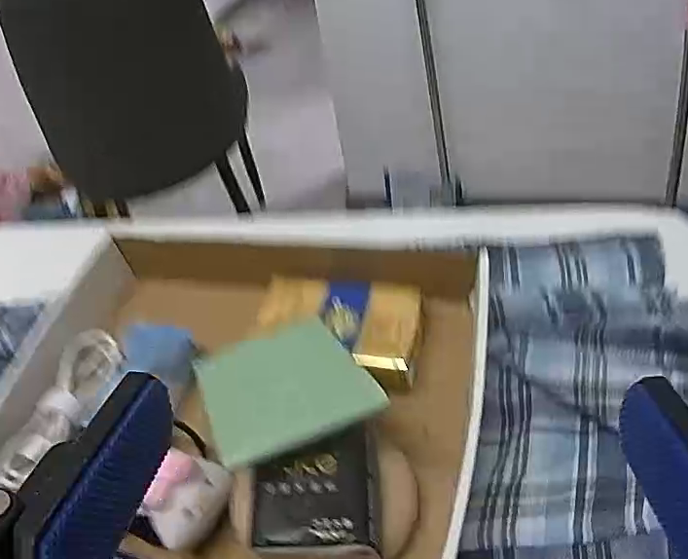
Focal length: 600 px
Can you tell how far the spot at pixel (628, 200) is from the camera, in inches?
54.7 in
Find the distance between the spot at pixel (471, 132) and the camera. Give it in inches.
54.4 in
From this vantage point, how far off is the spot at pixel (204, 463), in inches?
10.2 in
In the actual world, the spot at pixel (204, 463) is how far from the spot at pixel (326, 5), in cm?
121.8 cm
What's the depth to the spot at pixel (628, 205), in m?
1.399 m
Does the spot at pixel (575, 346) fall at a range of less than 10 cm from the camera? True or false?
false
